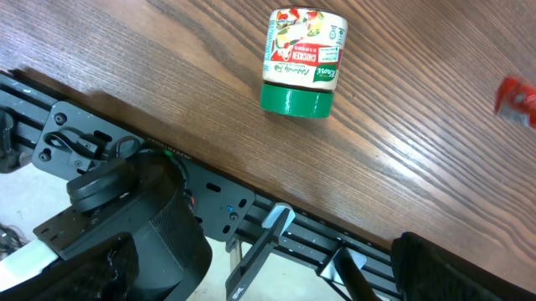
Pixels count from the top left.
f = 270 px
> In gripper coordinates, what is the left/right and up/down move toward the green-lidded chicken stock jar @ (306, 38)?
1.1 in right, 2.3 in up
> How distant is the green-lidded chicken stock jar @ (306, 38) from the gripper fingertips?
6.6 in
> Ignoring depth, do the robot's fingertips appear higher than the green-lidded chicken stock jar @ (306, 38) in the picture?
no
